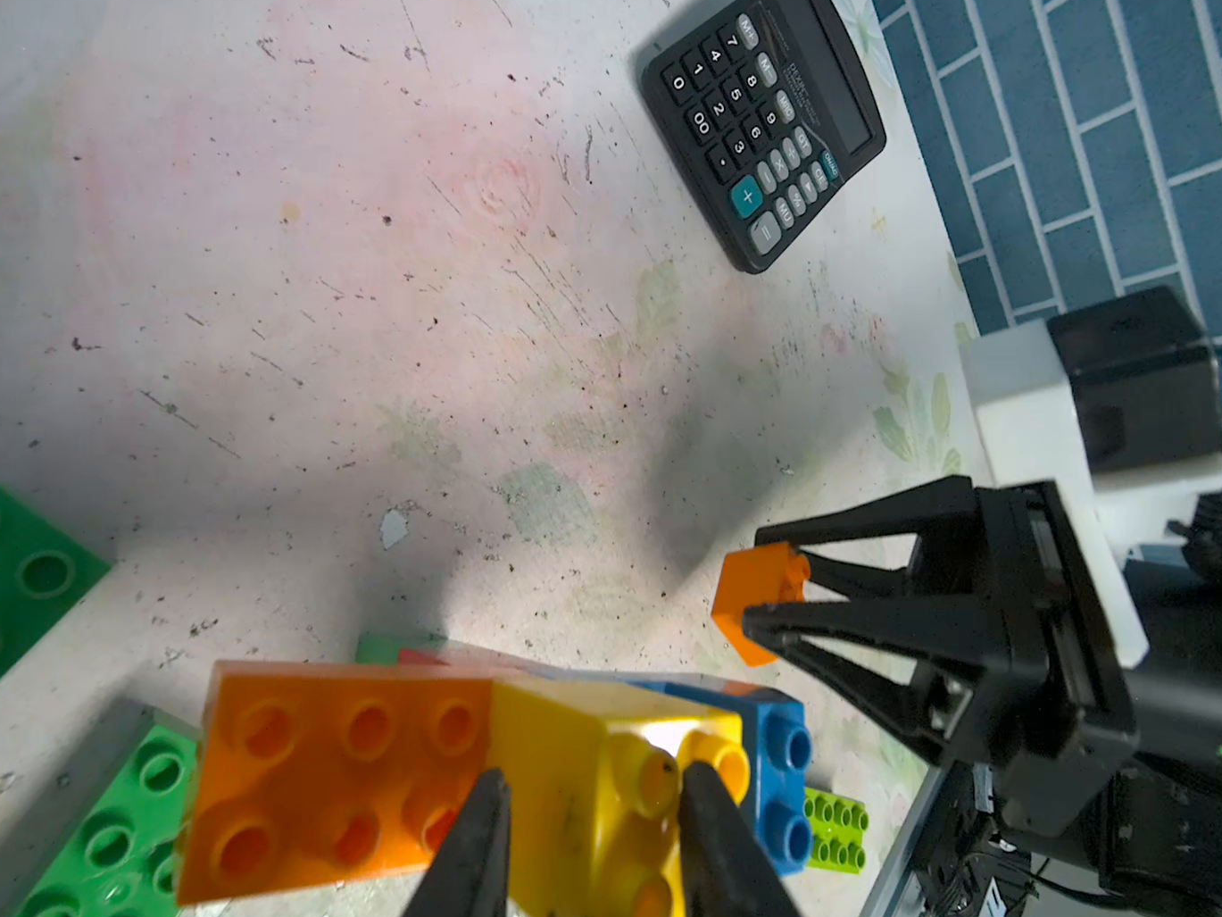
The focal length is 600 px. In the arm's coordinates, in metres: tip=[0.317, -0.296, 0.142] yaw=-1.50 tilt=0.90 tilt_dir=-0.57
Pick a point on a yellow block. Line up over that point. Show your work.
Yellow block: at (594, 745)
Spot straight below the gripper: (596, 773)
Gap right in the image ≈ -0.008 m
Gap up in the image ≈ 0.007 m
Image right, in the arm's axes = (cos(yaw), sin(yaw)) = (cos(-1.50), sin(-1.50)) = (0.071, -0.997)
Image up, in the arm's axes = (-sin(yaw), cos(yaw)) = (0.997, 0.071)
Move = gap right · image right + gap up · image up = -0.008 · (0.071, -0.997) + 0.007 · (0.997, 0.071) = (0.006, 0.008) m
Goal = tip + move = (0.317, -0.296) + (0.006, 0.008) = (0.323, -0.288) m
Distance to move = √(0.006² + 0.008²) = 0.010 m
Lined up to begin with (within 0.02 m)? 0.010 < 0.02, so yes
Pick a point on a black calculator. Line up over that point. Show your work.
Black calculator: at (761, 105)
Spot straight below the gripper: (596, 773)
Gap right in the image ≈ 0.190 m
Gap up in the image ≈ 0.268 m
Image right, in the arm's axes = (cos(yaw), sin(yaw)) = (cos(-1.50), sin(-1.50)) = (0.071, -0.997)
Image up, in the arm's axes = (-sin(yaw), cos(yaw)) = (0.997, 0.071)
Move = gap right · image right + gap up · image up = 0.190 · (0.071, -0.997) + 0.268 · (0.997, 0.071) = (0.281, -0.170) m
Goal = tip + move = (0.317, -0.296) + (0.281, -0.170) = (0.598, -0.466) m
Distance to move = √(0.281² + (-0.170)²) = 0.328 m
Lined up to begin with (within 0.02 m)? 0.328 ≥ 0.02, so no
